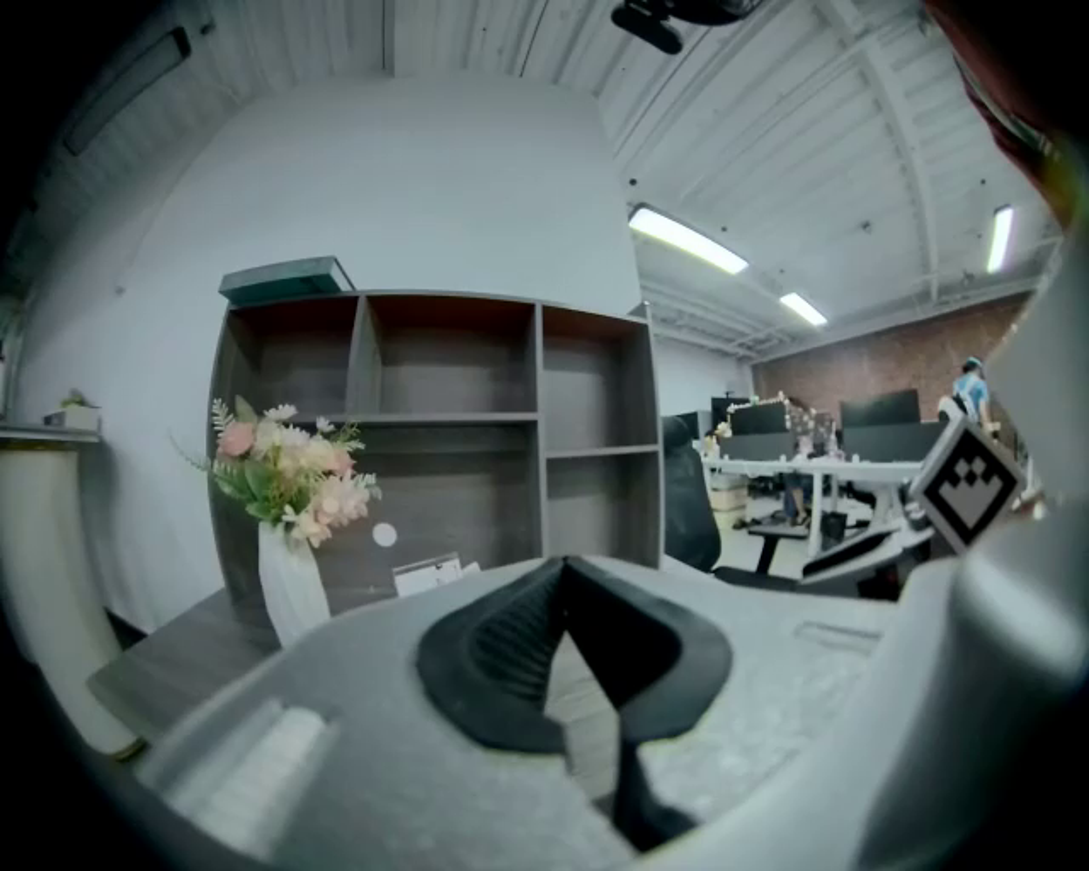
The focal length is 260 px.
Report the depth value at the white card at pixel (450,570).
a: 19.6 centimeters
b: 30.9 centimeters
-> b: 30.9 centimeters
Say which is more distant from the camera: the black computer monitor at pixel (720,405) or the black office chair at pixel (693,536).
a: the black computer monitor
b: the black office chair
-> a: the black computer monitor
